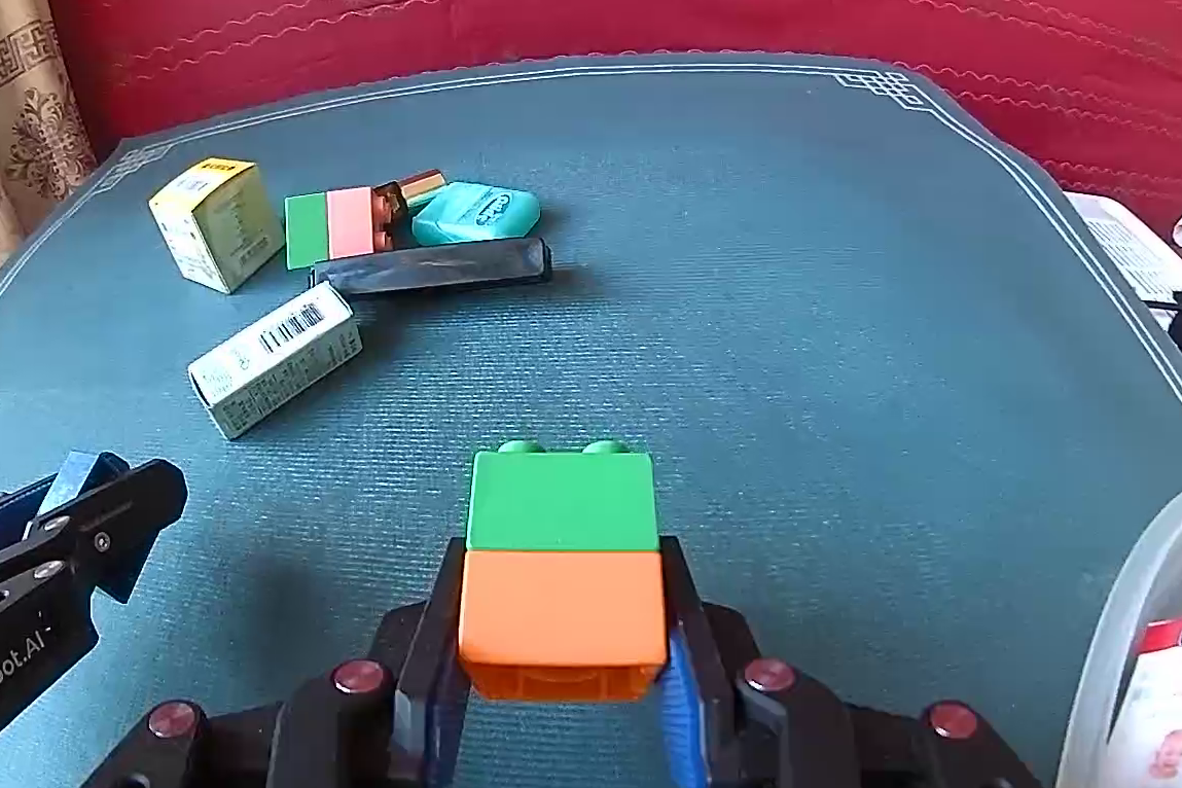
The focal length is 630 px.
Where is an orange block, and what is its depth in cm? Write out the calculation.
Position in the image: (551, 627)
Endpoints: (459, 626), (664, 627)
Size in pixels = sqrt((664 - 459)**2 + (627 - 626)**2) = 205 px
Physical size ~ 3.1 cm
Distance = focal length * physical size / size in pixels = 630 * 3.1 / 205 = 9.5 cm
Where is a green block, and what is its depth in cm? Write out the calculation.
Position in the image: (529, 501)
Endpoints: (470, 500), (655, 502)
Size in pixels = sqrt((655 - 470)**2 + (502 - 500)**2) = 185 px
Physical size ~ 3.0 cm
Distance = focal length * physical size / size in pixels = 630 * 3.0 / 185 = 10.2 cm
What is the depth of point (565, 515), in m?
0.101
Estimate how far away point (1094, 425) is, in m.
0.178
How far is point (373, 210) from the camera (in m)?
0.248
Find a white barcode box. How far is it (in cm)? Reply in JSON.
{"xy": [312, 334], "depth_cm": 21.3}
